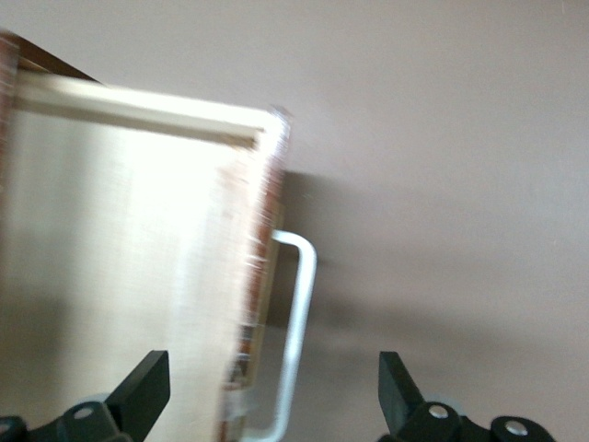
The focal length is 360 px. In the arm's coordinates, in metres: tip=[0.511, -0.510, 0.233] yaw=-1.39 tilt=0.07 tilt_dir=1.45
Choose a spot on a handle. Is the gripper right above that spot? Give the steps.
Handle: pixel (307, 255)
Going straight down, the gripper lands at: (302, 265)
Error right in the picture ≈ 0.010 m
Error up in the picture ≈ 0.028 m
Picture right, in the arm's axes = (cos(yaw), sin(yaw)) = (cos(-1.39), sin(-1.39)) = (0.180, -0.984)
Picture up, in the arm's axes = (-sin(yaw), cos(yaw)) = (0.984, 0.180)
Move = error right × picture right + error up × picture up = 0.010 × (0.180, -0.984) + 0.028 × (0.984, 0.180) = (0.029, -0.005) m
Goal = tip + move = (0.511, -0.510) + (0.029, -0.005) = (0.540, -0.515) m
Distance to move = √(0.029² + (-0.005)²) = 0.029 m
Lined up (within 0.02 m)? 0.029 ≥ 0.02, so no
